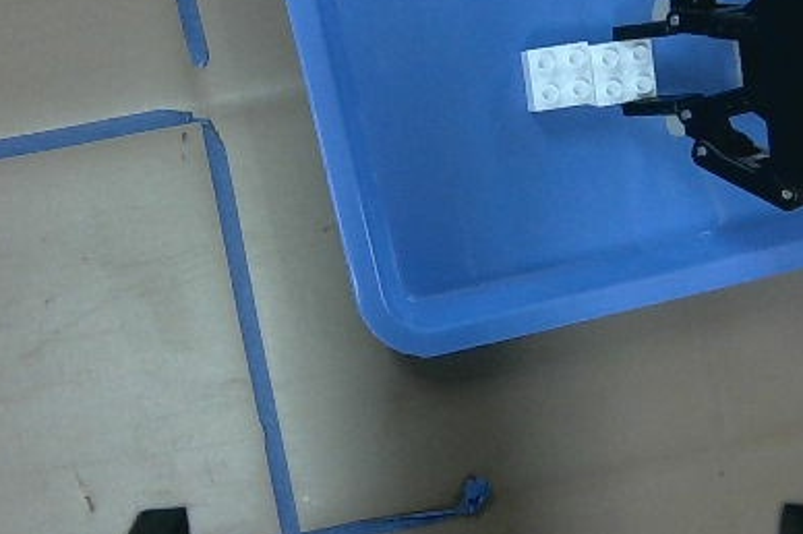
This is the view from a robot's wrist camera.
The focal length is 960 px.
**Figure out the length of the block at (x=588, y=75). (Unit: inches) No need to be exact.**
Around 3 in, longest side.

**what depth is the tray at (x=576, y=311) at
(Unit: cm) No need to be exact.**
The camera is 50 cm from the tray at (x=576, y=311).

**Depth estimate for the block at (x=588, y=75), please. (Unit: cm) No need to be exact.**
I'd estimate 50 cm.

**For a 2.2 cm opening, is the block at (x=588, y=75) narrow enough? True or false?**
false

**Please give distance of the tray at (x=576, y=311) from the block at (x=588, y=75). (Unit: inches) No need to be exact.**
Close to 5 in.

